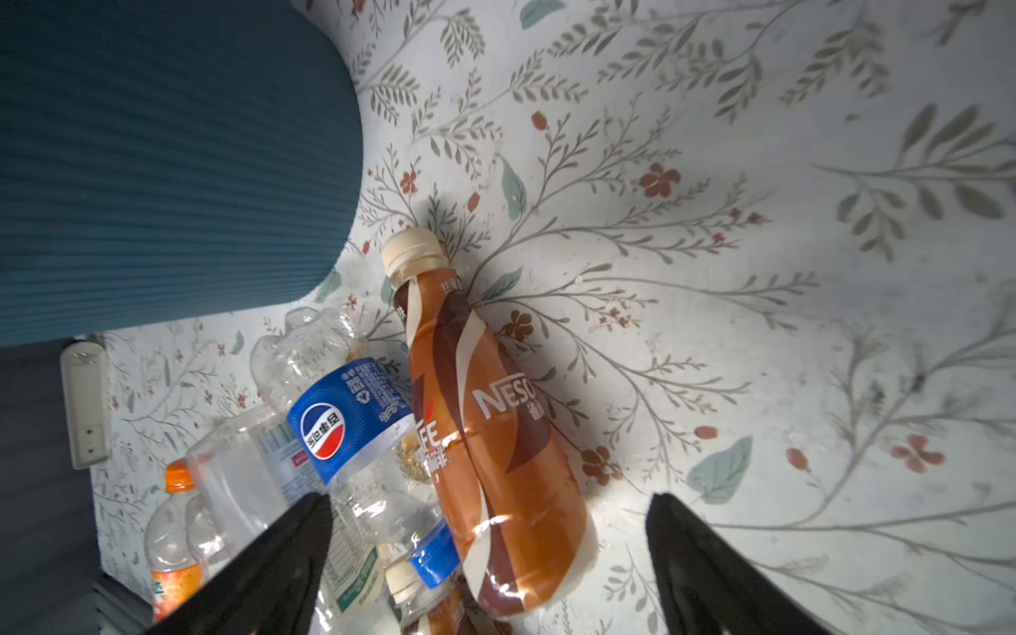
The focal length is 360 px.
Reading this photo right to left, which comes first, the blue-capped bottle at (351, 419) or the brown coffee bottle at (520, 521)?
the brown coffee bottle
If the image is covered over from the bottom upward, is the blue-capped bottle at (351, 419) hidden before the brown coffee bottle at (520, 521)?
no
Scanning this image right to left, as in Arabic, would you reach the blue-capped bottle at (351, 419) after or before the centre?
after
